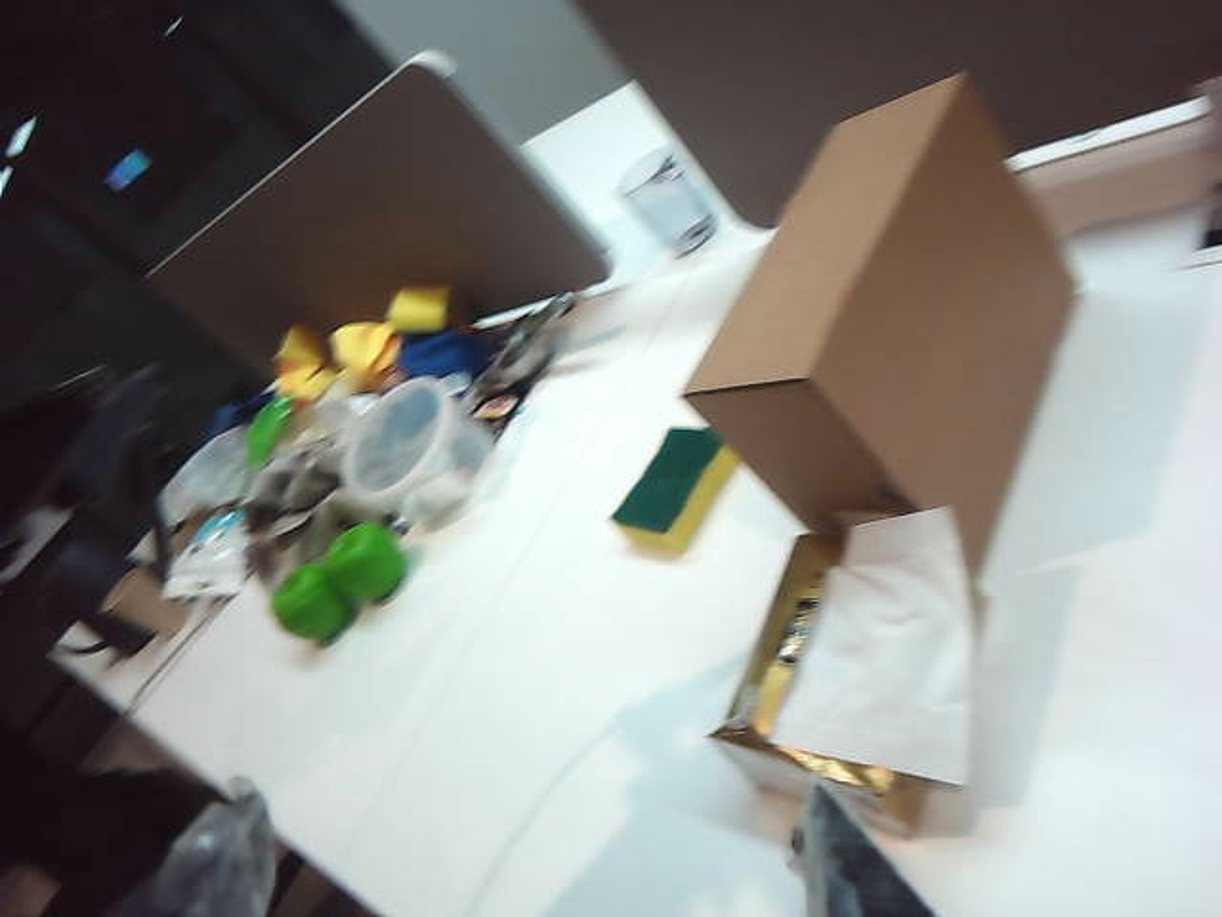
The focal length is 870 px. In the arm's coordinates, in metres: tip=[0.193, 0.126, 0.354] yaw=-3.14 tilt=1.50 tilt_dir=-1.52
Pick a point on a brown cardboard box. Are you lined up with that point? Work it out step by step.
Brown cardboard box: pixel (898, 306)
Spot straight below the gripper: below the image
Gap right in the image ~ 0.046 m
Gap up in the image ~ 0.350 m
Image right, in the arm's axes = (cos(yaw), sin(yaw)) = (cos(-3.14), sin(-3.14)) = (-1.000, -0.002)
Image up, in the arm's axes = (-sin(yaw), cos(yaw)) = (0.002, -1.000)
Move = gap right * image right + gap up * image up = 0.046 * (-1.000, -0.002) + 0.350 * (0.002, -1.000) = (-0.045, -0.350) m
New position = tip + move = (0.193, 0.126) + (-0.045, -0.350) = (0.148, -0.224) m
Length of the move = sqrt((-0.045)**2 + (-0.350)**2) = 0.353 m
Lined up (within 0.02 m)? 0.353 >= 0.02, so no
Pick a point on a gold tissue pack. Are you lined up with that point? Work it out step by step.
Gold tissue pack: pixel (774, 694)
Spot straight below the gripper: below the image
Gap right in the image ~ -0.098 m
Gap up in the image ~ 0.231 m
Image right, in the arm's axes = (cos(yaw), sin(yaw)) = (cos(-3.14), sin(-3.14)) = (-1.000, -0.002)
Image up, in the arm's axes = (-sin(yaw), cos(yaw)) = (0.002, -1.000)
Move = gap right * image right + gap up * image up = -0.098 * (-1.000, -0.002) + 0.231 * (0.002, -1.000) = (0.098, -0.231) m
New position = tip + move = (0.193, 0.126) + (0.098, -0.231) = (0.291, -0.105) m
Length of the move = sqrt(0.098**2 + (-0.231)**2) = 0.251 m
Lined up (within 0.02 m)? 0.251 >= 0.02, so no
